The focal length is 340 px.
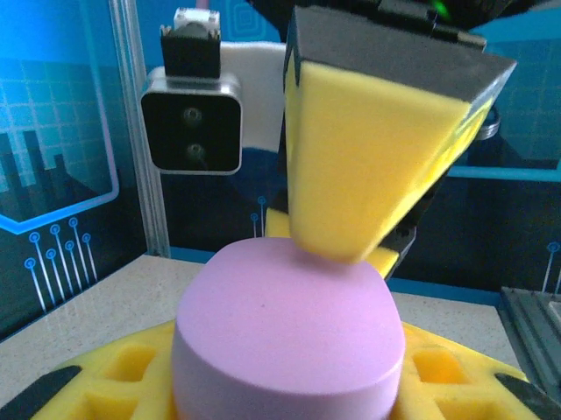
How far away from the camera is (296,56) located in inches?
2.75

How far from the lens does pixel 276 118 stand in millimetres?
157

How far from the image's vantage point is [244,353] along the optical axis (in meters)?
0.047

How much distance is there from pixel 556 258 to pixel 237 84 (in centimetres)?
64.0

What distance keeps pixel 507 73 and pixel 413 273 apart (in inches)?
24.44

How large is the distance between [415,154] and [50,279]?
69.8 cm

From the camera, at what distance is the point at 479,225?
22.86 inches

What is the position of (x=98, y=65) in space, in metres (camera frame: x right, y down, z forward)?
(-0.350, -0.279, 0.651)

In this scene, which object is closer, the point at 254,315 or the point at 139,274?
the point at 254,315

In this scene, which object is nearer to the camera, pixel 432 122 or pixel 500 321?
pixel 432 122

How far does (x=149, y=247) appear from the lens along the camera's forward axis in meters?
0.817

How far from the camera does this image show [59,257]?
1.995ft

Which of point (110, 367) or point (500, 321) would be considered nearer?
point (110, 367)

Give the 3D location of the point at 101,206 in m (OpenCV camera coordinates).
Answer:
(-0.362, -0.005, 0.684)

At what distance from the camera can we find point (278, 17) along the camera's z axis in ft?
0.611

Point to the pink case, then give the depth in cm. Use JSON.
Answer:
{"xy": [288, 338], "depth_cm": 5.0}

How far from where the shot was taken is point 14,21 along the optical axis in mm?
512

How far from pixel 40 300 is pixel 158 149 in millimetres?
588
